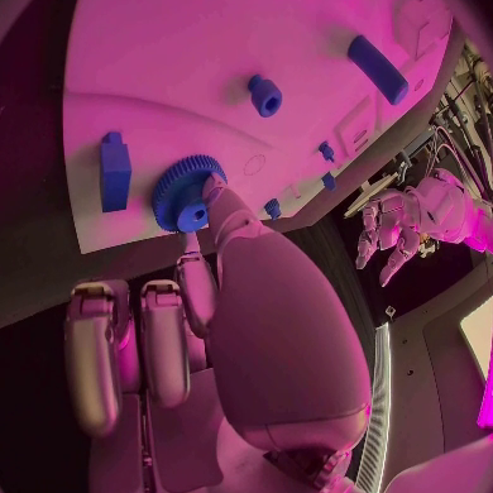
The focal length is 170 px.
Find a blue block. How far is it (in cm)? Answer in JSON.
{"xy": [115, 170], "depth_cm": 5.9}
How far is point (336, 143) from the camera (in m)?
0.184
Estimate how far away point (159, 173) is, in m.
0.107
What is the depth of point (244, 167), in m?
0.152
